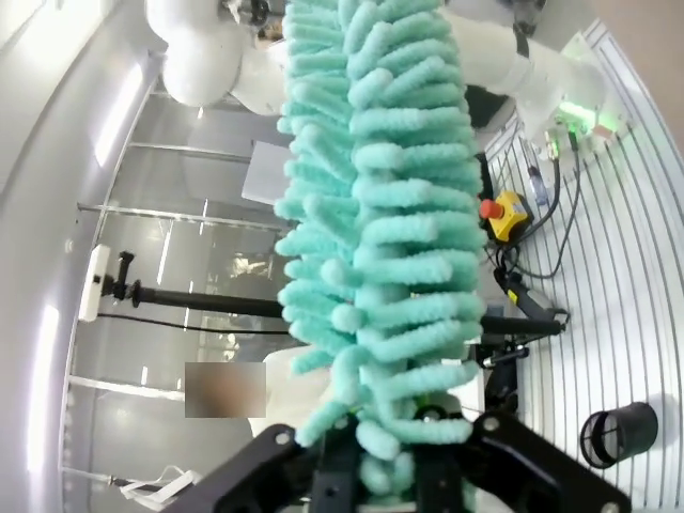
Tell me the distance from the viewpoint to the duster seen at (x=374, y=214). -> 0.3 ft, roughly.
Tell me the distance from the viewpoint to the spot at pixel (x=77, y=138). -> 6.9 ft, roughly.
Tell me the distance from the viewpoint to the spot at pixel (x=79, y=360). -> 6.8 ft, roughly.
Tell me the distance from the viewpoint to the spot at pixel (x=153, y=199). -> 8.6 ft, roughly.
Tell me the distance from the viewpoint to the spot at pixel (x=556, y=338). -> 1.8 ft, roughly.
Tell me the distance from the viewpoint to the spot at pixel (x=63, y=379). -> 6.8 ft, roughly.
Along the viewing direction, how far away is the spot at pixel (x=269, y=232)? -> Around 8.9 ft.
